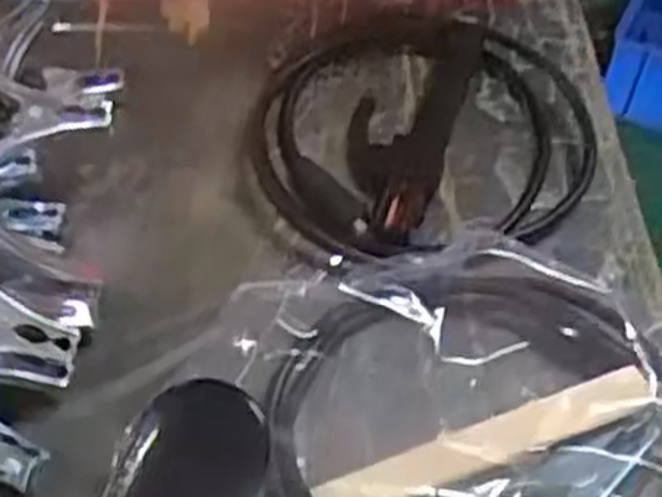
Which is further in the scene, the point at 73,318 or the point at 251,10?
the point at 251,10

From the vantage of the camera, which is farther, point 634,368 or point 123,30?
point 123,30

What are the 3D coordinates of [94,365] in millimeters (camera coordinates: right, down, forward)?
(-140, 69, 604)

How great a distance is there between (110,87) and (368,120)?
7.14 inches

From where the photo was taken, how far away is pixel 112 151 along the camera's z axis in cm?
69.3

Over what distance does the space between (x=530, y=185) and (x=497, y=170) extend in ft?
0.091

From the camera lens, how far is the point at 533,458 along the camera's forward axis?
22.10 inches

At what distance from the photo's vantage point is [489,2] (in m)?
0.817

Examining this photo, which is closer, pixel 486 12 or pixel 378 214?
pixel 378 214

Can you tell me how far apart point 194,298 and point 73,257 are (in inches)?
3.06

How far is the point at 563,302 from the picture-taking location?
2.088 ft

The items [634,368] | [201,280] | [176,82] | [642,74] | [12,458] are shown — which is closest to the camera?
[12,458]

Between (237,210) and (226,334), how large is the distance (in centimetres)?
9.9

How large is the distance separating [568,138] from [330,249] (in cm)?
21.3

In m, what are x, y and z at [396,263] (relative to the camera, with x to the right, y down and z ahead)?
(0.040, 0.009, 0.630)

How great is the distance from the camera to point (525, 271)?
636 millimetres

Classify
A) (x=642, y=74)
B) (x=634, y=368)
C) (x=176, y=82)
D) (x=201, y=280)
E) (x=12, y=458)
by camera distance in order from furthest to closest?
(x=642, y=74) > (x=176, y=82) > (x=201, y=280) > (x=634, y=368) > (x=12, y=458)

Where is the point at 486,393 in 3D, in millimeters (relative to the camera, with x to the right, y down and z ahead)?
(90, 84, 593)

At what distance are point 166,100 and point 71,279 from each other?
185 mm

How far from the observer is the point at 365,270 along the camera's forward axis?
63.6 cm

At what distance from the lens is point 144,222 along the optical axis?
69.2cm

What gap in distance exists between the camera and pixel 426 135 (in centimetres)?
72.7

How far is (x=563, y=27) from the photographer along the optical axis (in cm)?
82.8
